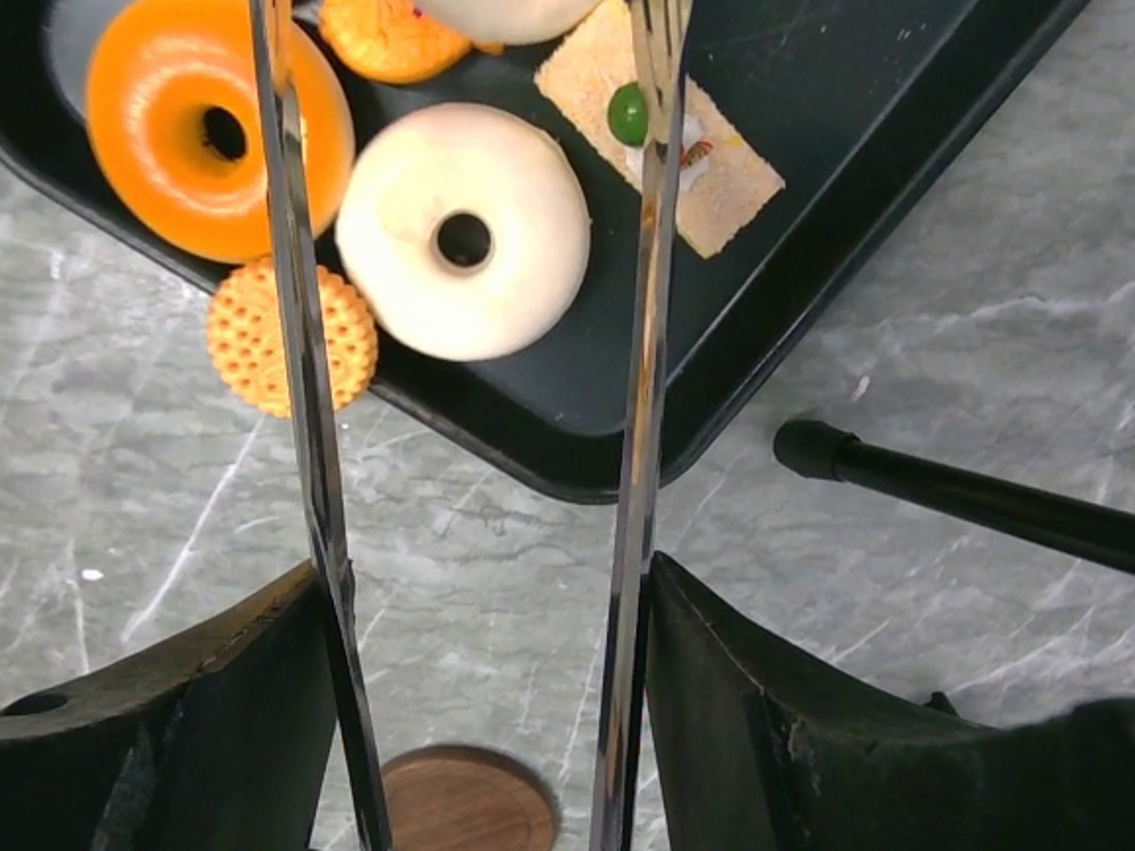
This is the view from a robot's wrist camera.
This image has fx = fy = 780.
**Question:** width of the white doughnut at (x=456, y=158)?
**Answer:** roughly 6.6 cm

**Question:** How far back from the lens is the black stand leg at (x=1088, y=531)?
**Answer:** It's 17.3 cm away.

